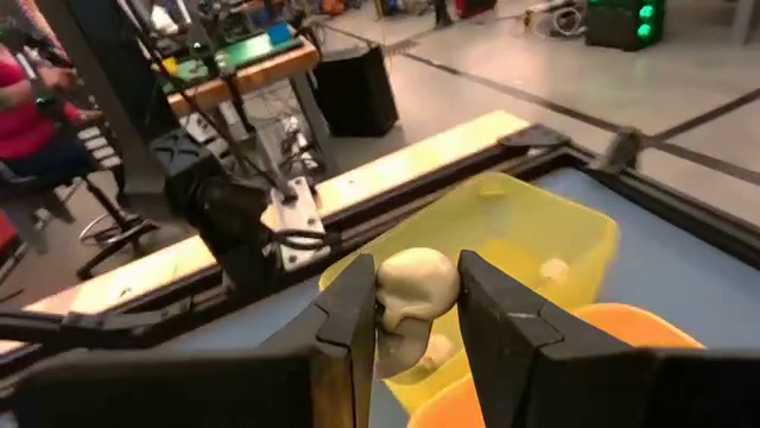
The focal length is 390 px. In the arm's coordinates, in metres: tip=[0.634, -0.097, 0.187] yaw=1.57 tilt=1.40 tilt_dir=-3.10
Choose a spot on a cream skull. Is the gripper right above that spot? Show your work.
Cream skull: pixel (418, 275)
Spot straight below the gripper: below the image
Gap right in the image ~ 0.003 m
Gap up in the image ~ -0.010 m, ignoring height (the point only appears above the landing spot because of the viewpoint)
Image right, in the arm's axes = (cos(yaw), sin(yaw)) = (cos(1.57), sin(1.57)) = (0.001, 1.000)
Image up, in the arm's axes = (-sin(yaw), cos(yaw)) = (-1.000, 0.001)
Move = gap right * image right + gap up * image up = 0.003 * (0.001, 1.000) + (-0.010) * (-1.000, 0.001) = (0.010, 0.003) m
Goal = tip + move = (0.634, -0.097) + (0.010, 0.003) = (0.644, -0.094) m
Length of the move = sqrt(0.010**2 + 0.003**2) = 0.010 m
Lined up (within 0.02 m)? 0.010 < 0.02, so yes
